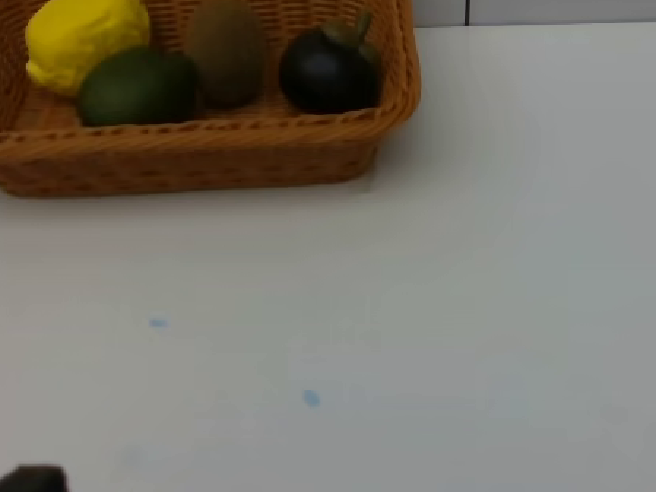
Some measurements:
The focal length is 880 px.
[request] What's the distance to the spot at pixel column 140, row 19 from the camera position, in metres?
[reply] It's about 0.608m away.
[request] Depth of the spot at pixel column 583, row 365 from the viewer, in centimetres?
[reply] I'd estimate 46.0cm.
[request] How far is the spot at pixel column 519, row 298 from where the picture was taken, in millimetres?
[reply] Depth: 496mm.
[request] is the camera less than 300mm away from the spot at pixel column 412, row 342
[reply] No
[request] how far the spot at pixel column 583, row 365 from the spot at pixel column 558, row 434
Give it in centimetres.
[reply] Estimated: 4.7cm.
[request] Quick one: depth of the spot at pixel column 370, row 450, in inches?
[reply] Close to 17.0in.
